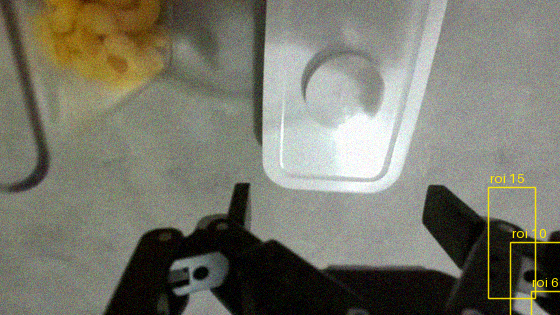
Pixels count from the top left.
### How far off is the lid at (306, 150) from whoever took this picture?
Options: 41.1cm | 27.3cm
27.3cm

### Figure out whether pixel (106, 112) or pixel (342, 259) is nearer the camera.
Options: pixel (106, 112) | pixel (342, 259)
pixel (106, 112)

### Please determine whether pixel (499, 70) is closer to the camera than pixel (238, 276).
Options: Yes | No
No

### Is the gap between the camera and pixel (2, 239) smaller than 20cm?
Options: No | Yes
No

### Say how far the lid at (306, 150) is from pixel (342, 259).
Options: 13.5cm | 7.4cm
13.5cm

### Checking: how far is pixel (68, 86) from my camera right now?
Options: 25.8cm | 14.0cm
25.8cm

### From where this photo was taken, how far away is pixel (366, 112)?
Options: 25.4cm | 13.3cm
25.4cm

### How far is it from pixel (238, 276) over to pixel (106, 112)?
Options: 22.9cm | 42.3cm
22.9cm

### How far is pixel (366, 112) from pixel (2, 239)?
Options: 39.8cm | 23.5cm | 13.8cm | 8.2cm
39.8cm

